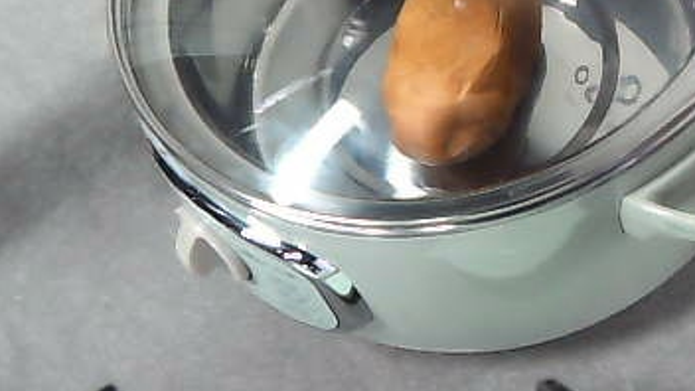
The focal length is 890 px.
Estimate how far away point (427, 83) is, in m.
0.333
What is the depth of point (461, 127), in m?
0.338
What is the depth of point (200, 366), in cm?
42.0
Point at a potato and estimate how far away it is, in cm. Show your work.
Pixel: (470, 18)
Opposite edges: (396, 41), (531, 72)
Size in pixels = sqrt((531 - 396)**2 + (72 - 41)**2) = 139 px
Real size ~ 5.5 cm
Depth = focal length * real size / size in pixels = 890 * 5.5 / 139 = 35.2 cm
